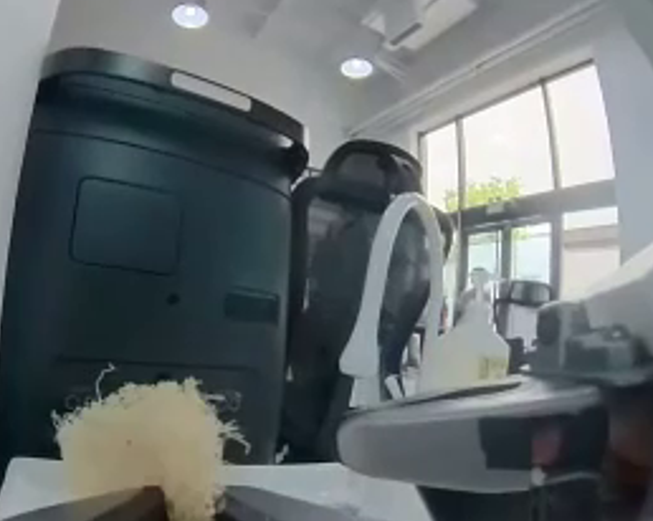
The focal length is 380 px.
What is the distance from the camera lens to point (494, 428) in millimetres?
134

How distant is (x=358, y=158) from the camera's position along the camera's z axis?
0.996m

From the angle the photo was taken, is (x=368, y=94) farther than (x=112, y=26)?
Yes

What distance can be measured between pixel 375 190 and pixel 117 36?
5504mm

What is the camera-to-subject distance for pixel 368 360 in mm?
306

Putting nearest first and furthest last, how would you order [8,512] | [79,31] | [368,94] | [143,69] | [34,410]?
[8,512], [34,410], [143,69], [79,31], [368,94]

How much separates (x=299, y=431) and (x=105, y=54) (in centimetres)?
86.9

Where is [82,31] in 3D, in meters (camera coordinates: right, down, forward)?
(-3.096, -3.394, 4.250)

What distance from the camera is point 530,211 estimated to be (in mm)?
5000

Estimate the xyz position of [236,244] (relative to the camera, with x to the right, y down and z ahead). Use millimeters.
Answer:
(-140, -28, 602)

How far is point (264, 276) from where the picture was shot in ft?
2.110

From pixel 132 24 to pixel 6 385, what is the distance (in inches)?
236.69

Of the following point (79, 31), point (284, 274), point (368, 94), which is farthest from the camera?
point (368, 94)

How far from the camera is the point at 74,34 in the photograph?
13.767 feet

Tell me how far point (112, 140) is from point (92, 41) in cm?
560.8

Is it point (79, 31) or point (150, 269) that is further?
point (79, 31)

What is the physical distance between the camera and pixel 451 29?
208.10 inches

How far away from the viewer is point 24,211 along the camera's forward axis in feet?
1.269

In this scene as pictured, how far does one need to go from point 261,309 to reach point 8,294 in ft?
1.298

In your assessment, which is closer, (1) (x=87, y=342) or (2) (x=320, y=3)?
(1) (x=87, y=342)

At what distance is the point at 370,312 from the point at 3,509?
1.158 feet

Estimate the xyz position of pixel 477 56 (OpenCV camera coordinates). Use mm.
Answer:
(2069, -2604, 4973)

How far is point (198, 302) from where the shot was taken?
0.541 m
